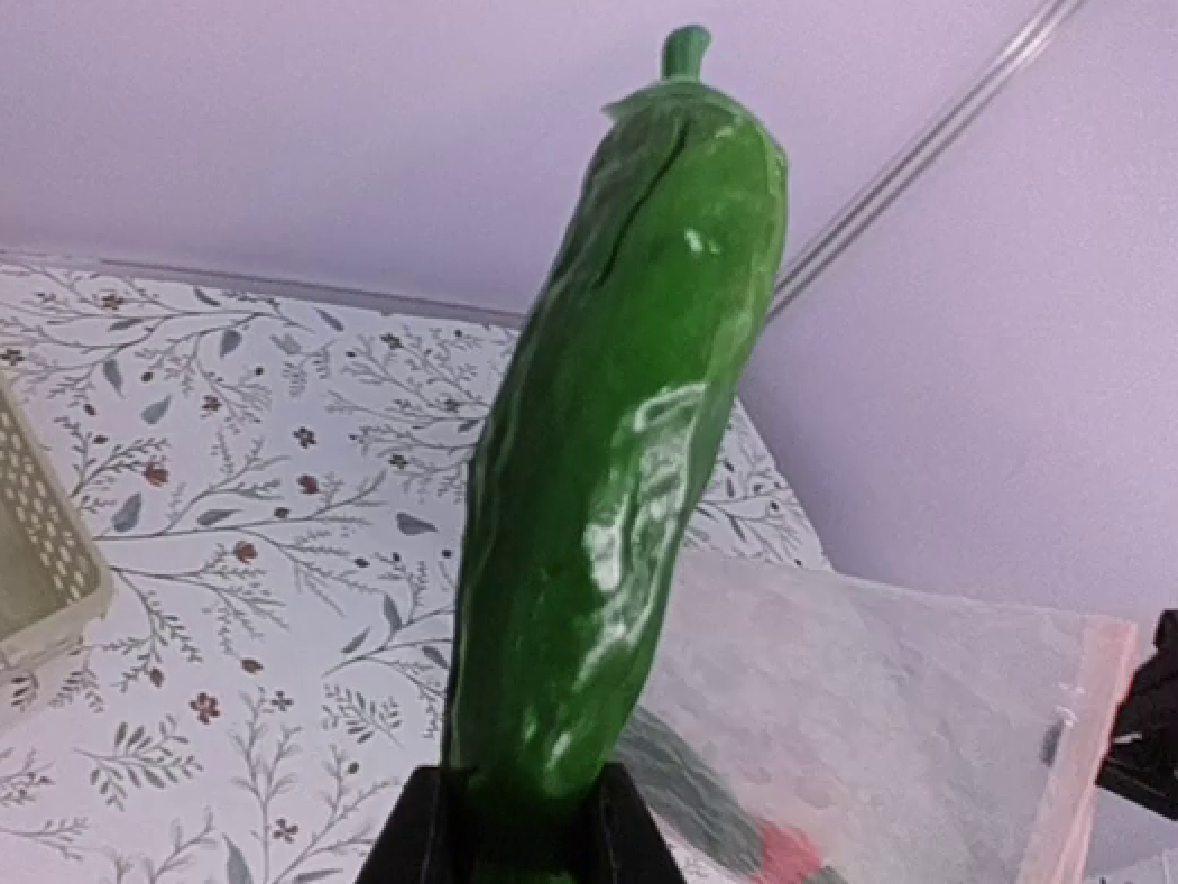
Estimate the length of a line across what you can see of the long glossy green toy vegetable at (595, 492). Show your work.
Physical size ≈ 2.5 cm
Edges: (475, 454), (686, 522)
Size in the image = sqrt((686 - 475)^2 + (522 - 454)^2) = 222 px
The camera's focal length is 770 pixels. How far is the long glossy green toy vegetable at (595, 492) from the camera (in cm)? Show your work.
Distance from the camera = focal length * physical size / size in the image = 770 * 2.5 / 222 = 8.7 cm
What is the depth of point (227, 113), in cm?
47.6
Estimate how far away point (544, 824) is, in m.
0.077
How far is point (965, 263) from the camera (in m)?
0.777
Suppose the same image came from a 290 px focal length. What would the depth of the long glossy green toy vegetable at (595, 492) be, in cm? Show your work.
Distance from the camera = focal length * physical size / size in the image = 290 * 2.5 / 222 = 3.3 cm
